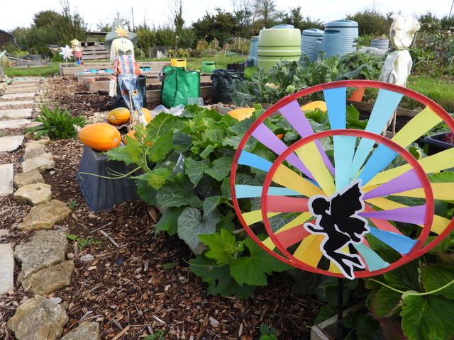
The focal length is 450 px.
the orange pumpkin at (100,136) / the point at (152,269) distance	2.7 feet
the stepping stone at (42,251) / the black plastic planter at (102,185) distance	1.5 feet
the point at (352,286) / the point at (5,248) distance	5.1 feet
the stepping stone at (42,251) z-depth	6.5 feet
